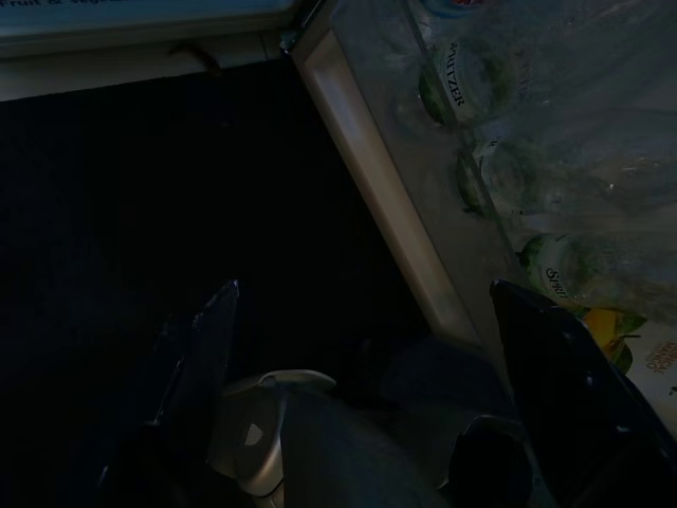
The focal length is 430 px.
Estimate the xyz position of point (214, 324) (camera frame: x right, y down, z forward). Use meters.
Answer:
(-0.028, 0.015, 0.093)

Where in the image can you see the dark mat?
(139,212)

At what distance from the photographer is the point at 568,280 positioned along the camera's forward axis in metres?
0.300

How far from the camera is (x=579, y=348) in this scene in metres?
0.077

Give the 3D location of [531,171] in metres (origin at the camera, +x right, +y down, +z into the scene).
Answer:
(0.131, -0.056, 0.296)

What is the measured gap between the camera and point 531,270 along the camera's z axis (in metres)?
0.325

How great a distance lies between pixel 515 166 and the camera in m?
0.307

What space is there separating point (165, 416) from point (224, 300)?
0.038 meters

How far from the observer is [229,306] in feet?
0.347

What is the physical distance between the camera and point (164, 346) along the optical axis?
0.077m

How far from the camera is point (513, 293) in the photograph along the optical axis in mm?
100

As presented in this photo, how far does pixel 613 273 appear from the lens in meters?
0.277

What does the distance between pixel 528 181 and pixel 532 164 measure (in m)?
0.012
